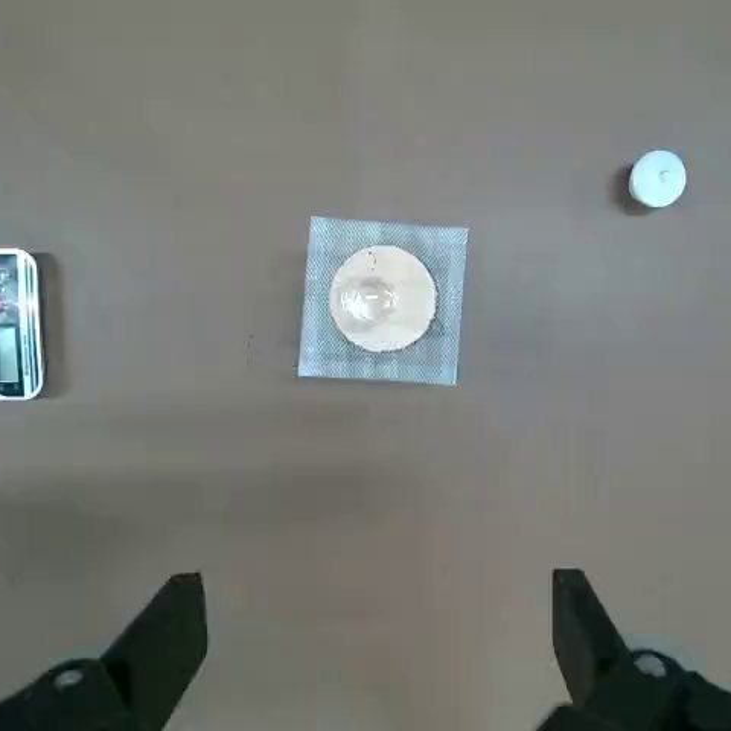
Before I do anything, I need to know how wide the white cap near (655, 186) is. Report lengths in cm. 5.2 centimeters
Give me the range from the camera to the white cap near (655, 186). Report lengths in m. 0.547 meters
